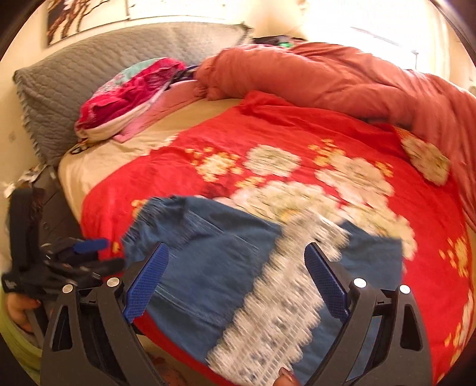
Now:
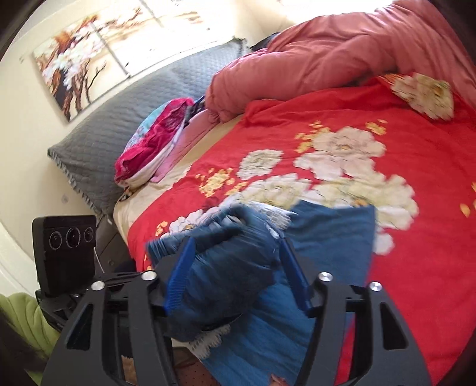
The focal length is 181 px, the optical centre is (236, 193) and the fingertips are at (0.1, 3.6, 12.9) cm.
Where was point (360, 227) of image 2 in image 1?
[398, 255]
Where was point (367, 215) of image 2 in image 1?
[399, 246]
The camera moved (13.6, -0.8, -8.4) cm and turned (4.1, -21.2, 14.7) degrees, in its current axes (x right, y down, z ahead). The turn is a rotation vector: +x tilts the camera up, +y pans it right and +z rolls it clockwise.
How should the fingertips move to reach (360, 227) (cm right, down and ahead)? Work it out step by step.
Match in image 1: (398, 255)
Lens distortion: too large to triangulate
Estimated depth ≈ 14.4 cm
Right of the camera ≈ 12.1 cm
Down from the camera ≈ 3.3 cm
Offset = (right, down, depth) - fingertips = (12.1, 3.3, 14.4) - (0.1, 3.6, 12.9) = (12.0, -0.3, 1.5) cm
Would the fingertips close on that exact spot? no
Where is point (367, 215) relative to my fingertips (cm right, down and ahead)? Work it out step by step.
Match in image 1: (399, 246)
Lens distortion: too large to triangulate
Estimated depth ≈ 14.7 cm
Right of the camera ≈ 13.1 cm
Down from the camera ≈ 2.2 cm
Offset = (right, down, depth) - fingertips = (13.1, 2.2, 14.7) - (0.1, 3.6, 12.9) = (13.0, -1.4, 1.8) cm
Would the fingertips close on that exact spot? no
